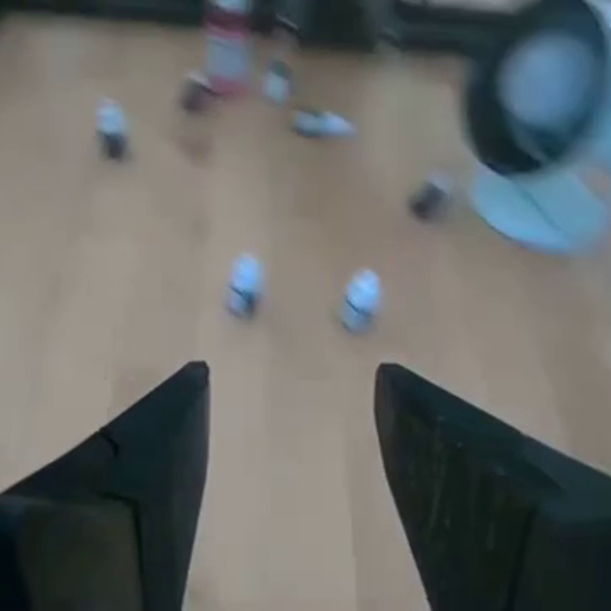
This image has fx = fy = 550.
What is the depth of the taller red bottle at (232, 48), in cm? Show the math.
Physical size ≈ 3.8 cm
Endpoints: (207, 48), (250, 48)
Apparent size = 250 − 207 = 43 px
Distance from the camera = focal length × physical size / apparent size = 550 × 3.8 / 43 = 48.6 cm
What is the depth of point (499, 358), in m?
0.372
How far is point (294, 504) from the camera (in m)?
0.306
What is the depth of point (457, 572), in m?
0.075
